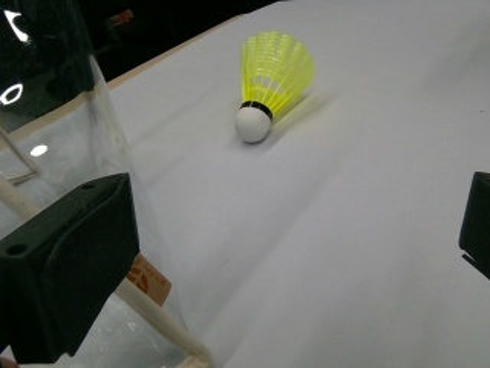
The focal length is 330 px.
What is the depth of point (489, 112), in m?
0.23
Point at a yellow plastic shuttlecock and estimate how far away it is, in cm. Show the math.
Position in the image: (279, 71)
Edges: (273, 122), (280, 32)
Apparent span = sqrt((280 - 273)^2 + (122 - 32)^2) = 90 px
Actual span ≈ 6.9 cm
Depth = focal length * actual span / apparent span = 330 * 6.9 / 90 = 25.3 cm
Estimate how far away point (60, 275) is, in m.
0.06
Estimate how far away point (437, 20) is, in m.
0.38
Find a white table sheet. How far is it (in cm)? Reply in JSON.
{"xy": [310, 218], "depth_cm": 18.6}
